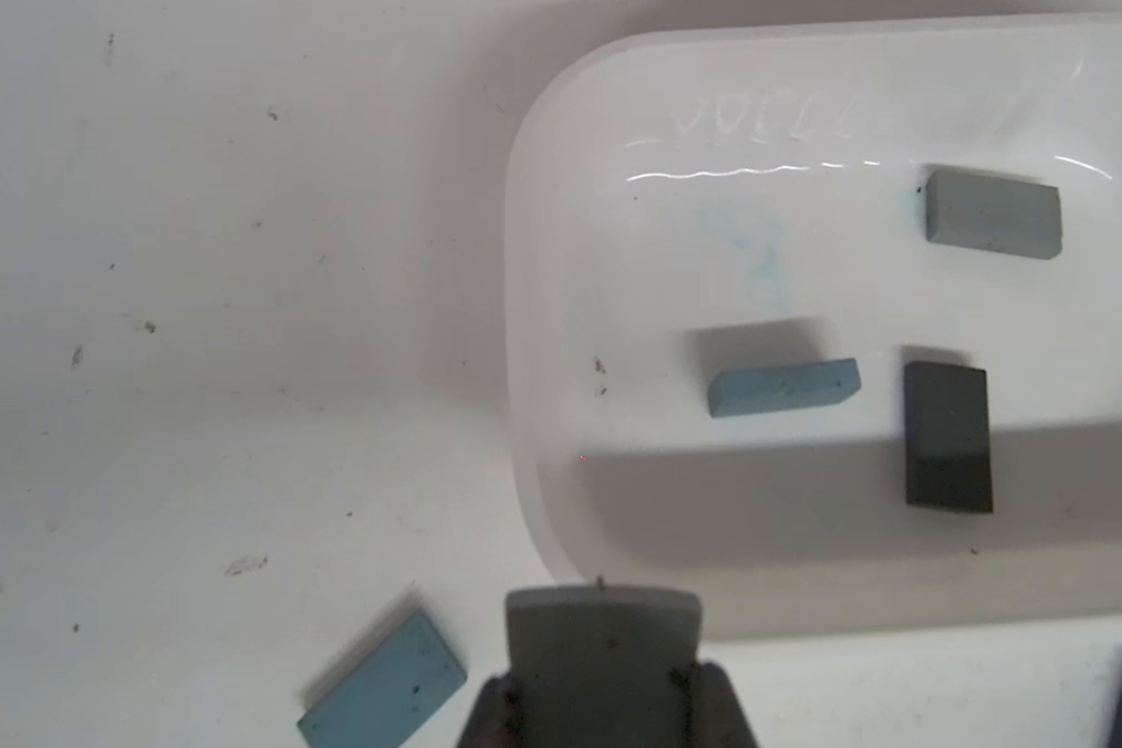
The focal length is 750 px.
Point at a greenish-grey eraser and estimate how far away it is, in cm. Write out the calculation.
Location: (988, 211)
Edges: (925, 202), (1062, 224)
Apparent span = √((1062 - 925)² + (224 - 202)²) = 139 px
Real span ≈ 5.0 cm
Distance from the camera = focal length × real span / apparent span = 750 × 5.0 / 139 = 27.0 cm
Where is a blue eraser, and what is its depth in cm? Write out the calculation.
Location: (354, 728)
Edges: (350, 671), (411, 734)
Apparent span = √((411 - 350)² + (734 - 671)²) = 88 px
Real span ≈ 2.5 cm
Distance from the camera = focal length × real span / apparent span = 750 × 2.5 / 88 = 21.3 cm
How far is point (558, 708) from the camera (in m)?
0.088
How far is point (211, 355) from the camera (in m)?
0.258
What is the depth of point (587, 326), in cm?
25.8
